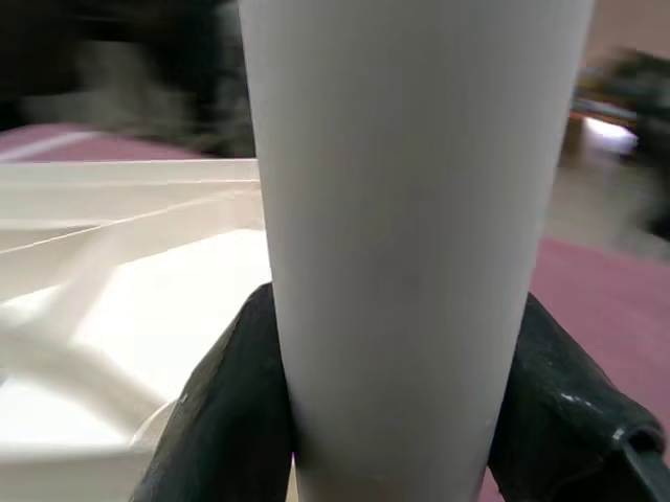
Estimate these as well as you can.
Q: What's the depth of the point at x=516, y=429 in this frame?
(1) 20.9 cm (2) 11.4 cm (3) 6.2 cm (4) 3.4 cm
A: 3
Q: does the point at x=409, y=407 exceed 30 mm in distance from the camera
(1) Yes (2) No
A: 1
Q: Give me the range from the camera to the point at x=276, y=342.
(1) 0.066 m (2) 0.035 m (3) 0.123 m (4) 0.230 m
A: 1
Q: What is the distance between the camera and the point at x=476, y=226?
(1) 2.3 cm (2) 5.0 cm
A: 2
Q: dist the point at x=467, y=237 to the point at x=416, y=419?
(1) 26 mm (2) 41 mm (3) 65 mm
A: 1
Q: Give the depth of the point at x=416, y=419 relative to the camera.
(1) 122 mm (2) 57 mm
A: 2
